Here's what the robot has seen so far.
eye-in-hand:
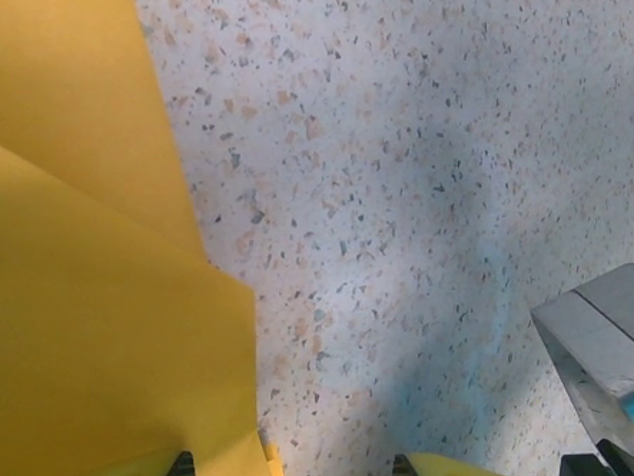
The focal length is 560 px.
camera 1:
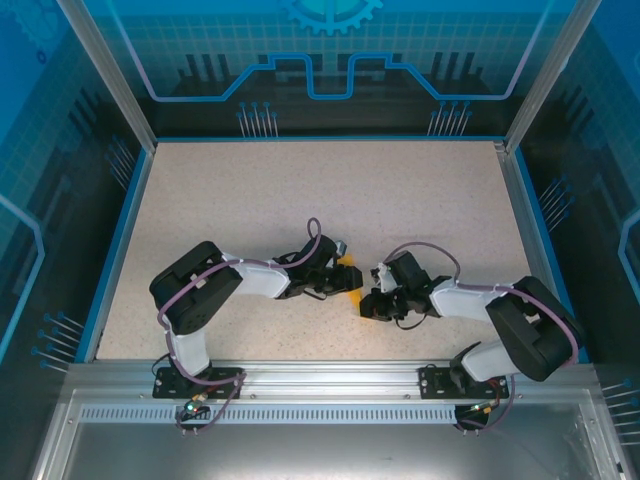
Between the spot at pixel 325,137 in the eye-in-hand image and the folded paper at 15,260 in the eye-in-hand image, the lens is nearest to the folded paper at 15,260 in the eye-in-hand image.
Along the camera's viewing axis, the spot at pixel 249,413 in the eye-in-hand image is 10.4 centimeters out.
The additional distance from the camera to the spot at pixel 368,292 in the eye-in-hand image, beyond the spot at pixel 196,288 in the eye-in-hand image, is 4.1 centimeters.
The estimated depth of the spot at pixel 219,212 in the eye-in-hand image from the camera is 9.8 centimeters.
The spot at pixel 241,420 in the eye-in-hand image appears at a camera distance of 10.2 centimeters.
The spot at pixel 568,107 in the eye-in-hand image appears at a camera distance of 21.9 centimeters.
